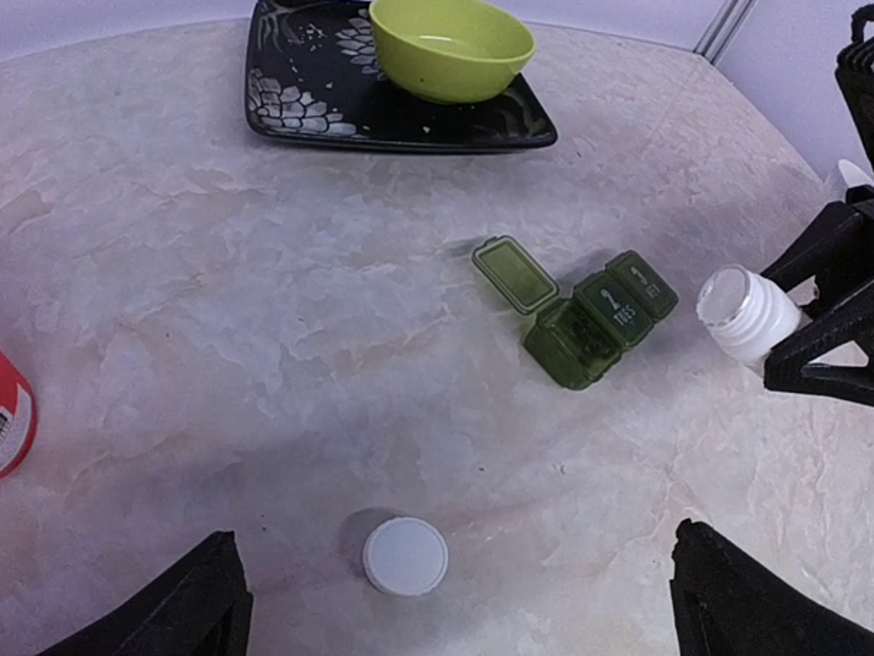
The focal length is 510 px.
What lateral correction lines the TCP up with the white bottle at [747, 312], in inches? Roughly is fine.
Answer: That's 4 in to the right.
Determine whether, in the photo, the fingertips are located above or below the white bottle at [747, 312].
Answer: The fingertips appear below the white bottle at [747, 312] in the photo.
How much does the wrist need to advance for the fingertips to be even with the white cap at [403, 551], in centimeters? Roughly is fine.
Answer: Close to 5 cm.
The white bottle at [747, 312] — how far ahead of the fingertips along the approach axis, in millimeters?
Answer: 79 mm in the pointing direction.
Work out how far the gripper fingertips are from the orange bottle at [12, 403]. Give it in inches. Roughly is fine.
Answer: The orange bottle at [12, 403] is 7 in away.
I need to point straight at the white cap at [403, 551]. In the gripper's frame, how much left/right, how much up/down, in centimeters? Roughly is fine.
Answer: You'd move 2 cm to the left and 6 cm down.
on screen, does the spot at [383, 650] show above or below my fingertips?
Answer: In the picture, the spot at [383, 650] is below the fingertips.
